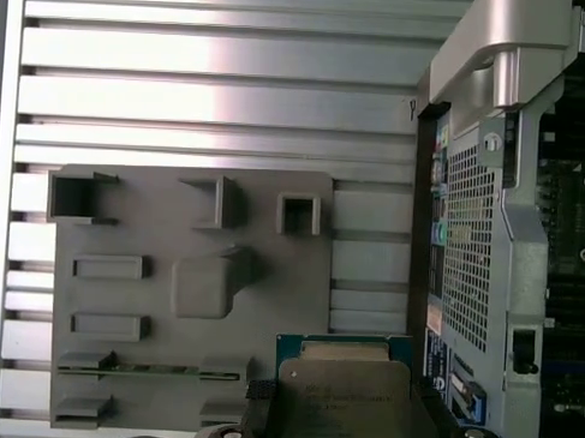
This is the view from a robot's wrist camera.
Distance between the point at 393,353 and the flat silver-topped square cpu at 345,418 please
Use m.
0.03 metres

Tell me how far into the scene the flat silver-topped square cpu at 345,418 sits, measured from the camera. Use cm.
15 centimetres

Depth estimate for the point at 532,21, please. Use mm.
207 millimetres

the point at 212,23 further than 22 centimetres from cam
yes

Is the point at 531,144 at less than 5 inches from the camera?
no

